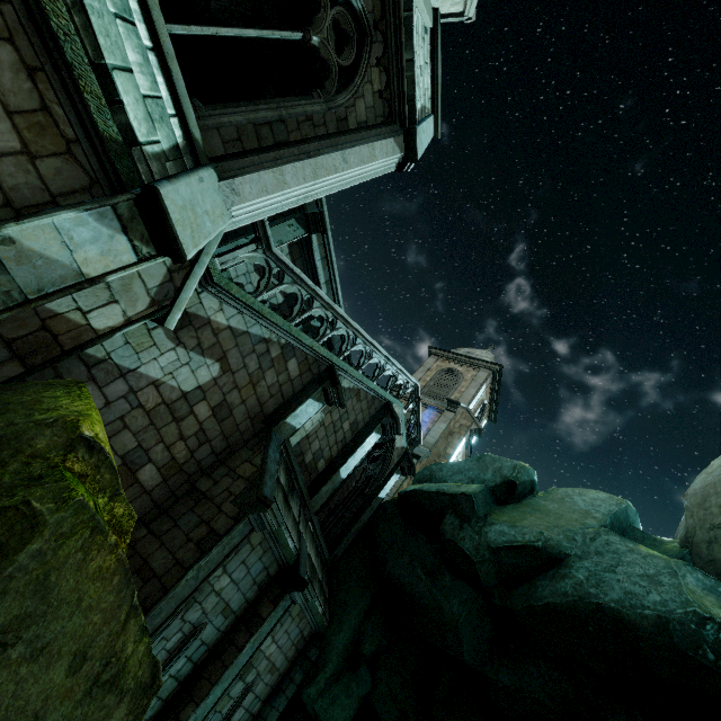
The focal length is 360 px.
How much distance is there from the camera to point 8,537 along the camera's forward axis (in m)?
2.00

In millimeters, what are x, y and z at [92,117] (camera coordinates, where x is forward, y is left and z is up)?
(3385, 2512, 2279)

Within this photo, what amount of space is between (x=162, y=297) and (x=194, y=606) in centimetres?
576

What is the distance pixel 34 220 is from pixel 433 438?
19.6m

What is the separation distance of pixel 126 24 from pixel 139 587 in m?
7.32

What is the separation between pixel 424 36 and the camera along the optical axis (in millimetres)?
11031

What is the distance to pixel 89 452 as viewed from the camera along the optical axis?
9.47 feet

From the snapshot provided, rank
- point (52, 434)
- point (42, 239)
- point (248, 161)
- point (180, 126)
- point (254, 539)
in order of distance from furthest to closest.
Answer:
point (254, 539), point (248, 161), point (180, 126), point (42, 239), point (52, 434)

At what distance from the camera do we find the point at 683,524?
356 inches

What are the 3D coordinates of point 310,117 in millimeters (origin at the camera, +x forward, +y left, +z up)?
(6441, 896, 4338)

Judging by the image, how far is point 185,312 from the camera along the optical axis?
20.4 feet

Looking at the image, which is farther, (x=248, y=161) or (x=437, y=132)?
(x=437, y=132)

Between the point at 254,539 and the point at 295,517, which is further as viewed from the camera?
the point at 295,517

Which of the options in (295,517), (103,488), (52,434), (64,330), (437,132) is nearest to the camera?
(52,434)

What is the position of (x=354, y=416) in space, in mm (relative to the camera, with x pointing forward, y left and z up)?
(11523, 198, -1783)

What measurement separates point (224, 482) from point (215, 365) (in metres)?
2.31

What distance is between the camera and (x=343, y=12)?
21.3 feet

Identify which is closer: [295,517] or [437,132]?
[295,517]

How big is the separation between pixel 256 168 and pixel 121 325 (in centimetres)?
304

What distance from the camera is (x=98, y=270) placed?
3.61 meters

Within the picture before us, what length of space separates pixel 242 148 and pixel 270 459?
5.70 m

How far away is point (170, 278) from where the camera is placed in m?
5.18

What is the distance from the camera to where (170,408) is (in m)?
6.45
